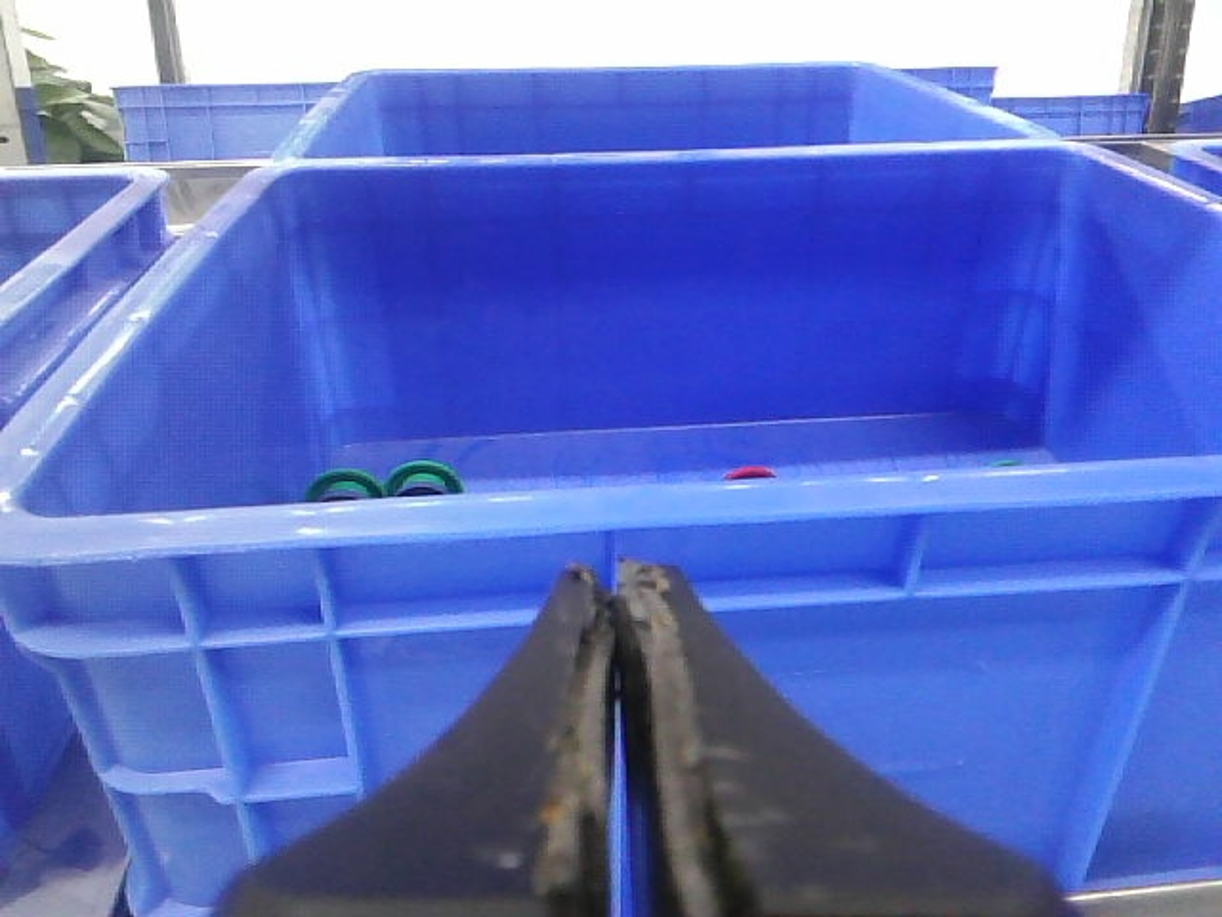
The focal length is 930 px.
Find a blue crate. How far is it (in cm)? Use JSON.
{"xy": [384, 113], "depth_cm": 77.2}
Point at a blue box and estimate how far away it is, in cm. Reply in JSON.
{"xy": [957, 335], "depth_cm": 54.3}
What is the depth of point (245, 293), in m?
0.39
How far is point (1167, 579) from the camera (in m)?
0.23
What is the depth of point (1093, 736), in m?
0.26
